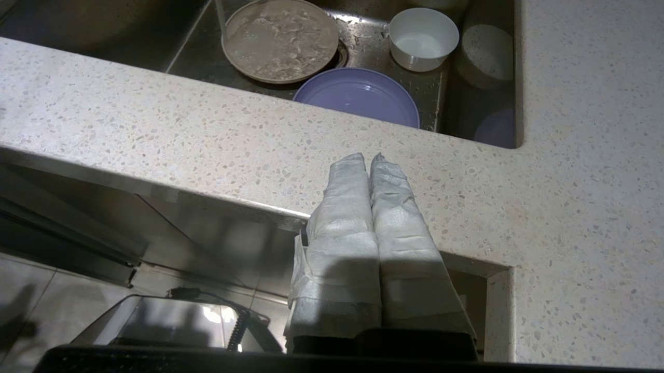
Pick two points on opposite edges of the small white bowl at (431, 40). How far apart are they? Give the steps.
True span ≈ 11.8 cm
Edges: (389, 40), (458, 40)
Apparent span = 458 − 389 = 69 px
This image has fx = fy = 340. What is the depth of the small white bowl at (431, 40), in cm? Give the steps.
Distance from the camera = focal length × true span / apparent span = 340 × 11.8 / 69 = 58.1 cm
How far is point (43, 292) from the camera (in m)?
1.008
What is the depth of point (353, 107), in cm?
54.3
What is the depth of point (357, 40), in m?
0.618
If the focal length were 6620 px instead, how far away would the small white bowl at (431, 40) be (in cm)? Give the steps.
Distance from the camera = focal length × true span / apparent span = 6620 × 11.8 / 69 = 1132.1 cm
